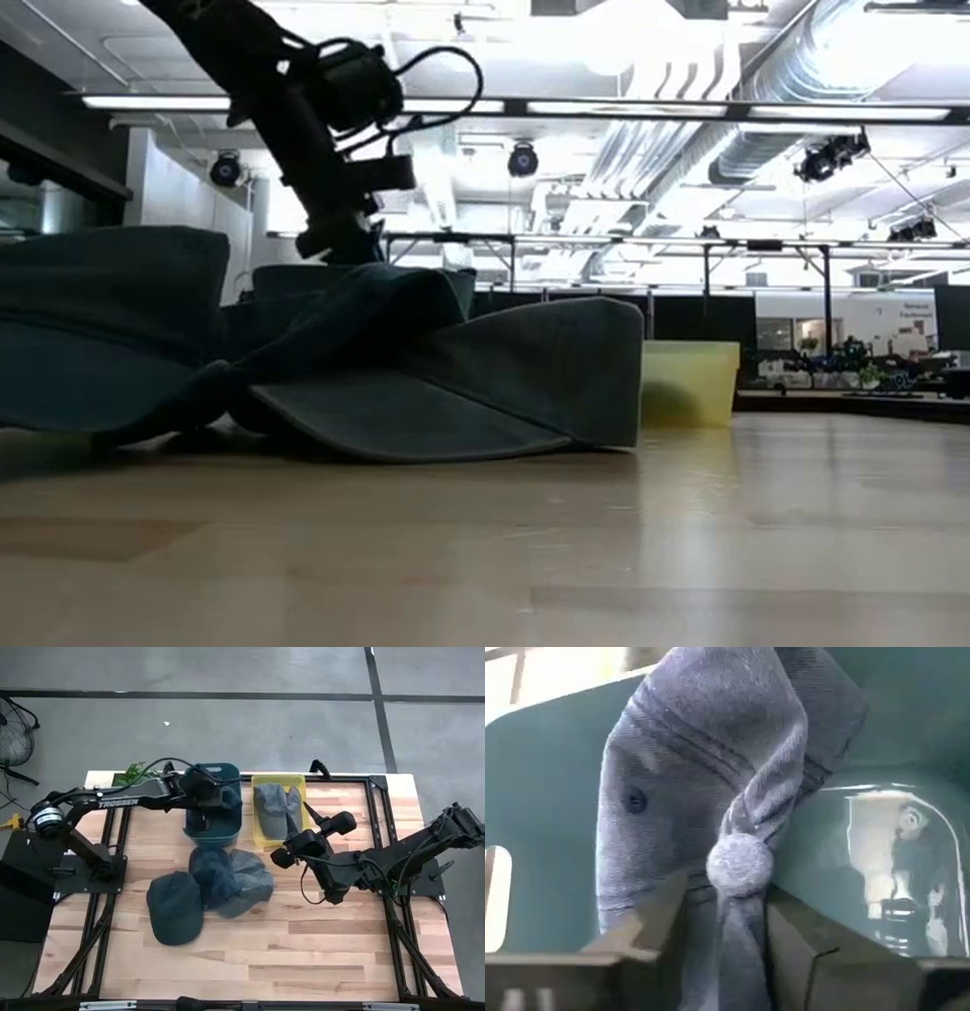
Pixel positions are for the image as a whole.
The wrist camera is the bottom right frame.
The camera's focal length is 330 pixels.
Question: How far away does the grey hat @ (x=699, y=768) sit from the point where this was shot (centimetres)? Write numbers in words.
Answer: Ten centimetres.

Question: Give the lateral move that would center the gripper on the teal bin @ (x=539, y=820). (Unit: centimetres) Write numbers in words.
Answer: Ten centimetres to the left.

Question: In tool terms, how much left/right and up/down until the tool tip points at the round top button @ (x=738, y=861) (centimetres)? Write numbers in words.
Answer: Zero centimetres to the right / two centimetres up.

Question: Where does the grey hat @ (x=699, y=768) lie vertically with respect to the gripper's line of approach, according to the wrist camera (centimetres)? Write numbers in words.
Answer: Four centimetres up.

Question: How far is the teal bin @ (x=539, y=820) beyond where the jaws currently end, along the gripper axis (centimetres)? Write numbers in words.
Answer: Nine centimetres.

